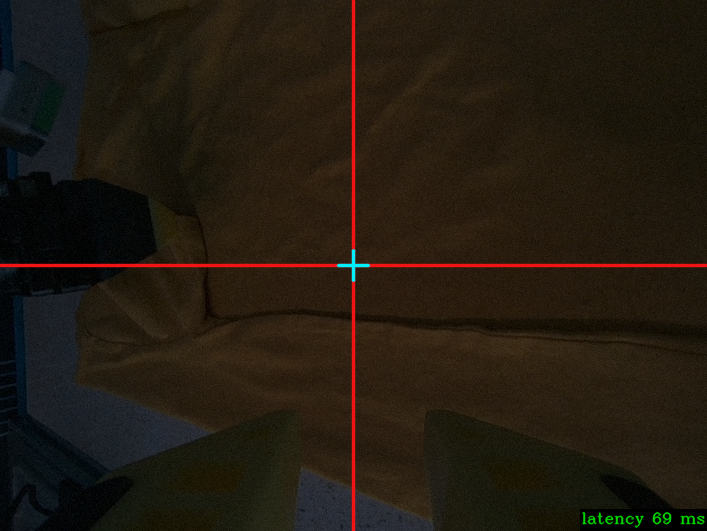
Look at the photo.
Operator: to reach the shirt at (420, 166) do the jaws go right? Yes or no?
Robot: yes
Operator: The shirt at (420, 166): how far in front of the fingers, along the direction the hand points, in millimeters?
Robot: 155 mm in the pointing direction.
